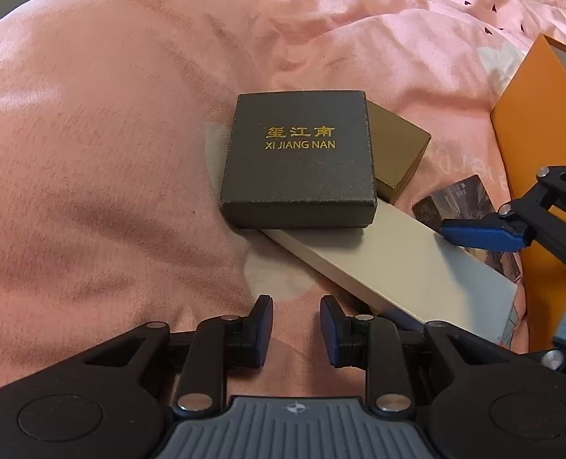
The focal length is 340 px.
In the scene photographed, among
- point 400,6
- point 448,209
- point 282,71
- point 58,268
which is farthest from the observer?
point 400,6

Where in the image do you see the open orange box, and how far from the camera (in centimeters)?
(538,135), 20.2 centimeters

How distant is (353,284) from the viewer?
6.43 inches

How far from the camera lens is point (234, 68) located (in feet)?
0.621

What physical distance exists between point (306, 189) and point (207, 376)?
96 mm

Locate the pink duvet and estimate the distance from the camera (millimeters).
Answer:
[114,126], 109 millimeters

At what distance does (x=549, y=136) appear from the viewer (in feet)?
0.624

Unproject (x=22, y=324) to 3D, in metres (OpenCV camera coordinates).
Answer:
(-0.071, 0.026, 0.068)

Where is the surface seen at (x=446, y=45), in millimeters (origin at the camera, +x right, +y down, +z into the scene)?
(161, -184, 269)

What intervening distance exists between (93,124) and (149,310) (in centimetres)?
6.9

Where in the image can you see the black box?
(301, 158)

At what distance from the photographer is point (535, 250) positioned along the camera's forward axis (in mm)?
201

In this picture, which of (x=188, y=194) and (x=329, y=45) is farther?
(x=329, y=45)

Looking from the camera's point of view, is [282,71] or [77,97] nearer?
[77,97]

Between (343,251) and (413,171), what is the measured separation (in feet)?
0.312

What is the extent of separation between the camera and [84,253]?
89 millimetres

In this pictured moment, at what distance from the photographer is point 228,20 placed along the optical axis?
19.3 centimetres

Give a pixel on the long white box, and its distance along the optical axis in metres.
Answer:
(407, 266), 0.164 metres

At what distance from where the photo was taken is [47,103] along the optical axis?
0.304ft

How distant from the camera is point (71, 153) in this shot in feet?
0.308

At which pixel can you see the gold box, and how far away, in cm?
(400, 149), 20.0 cm

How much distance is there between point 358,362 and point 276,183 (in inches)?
3.34

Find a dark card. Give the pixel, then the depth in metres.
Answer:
(457,205), 0.207 metres
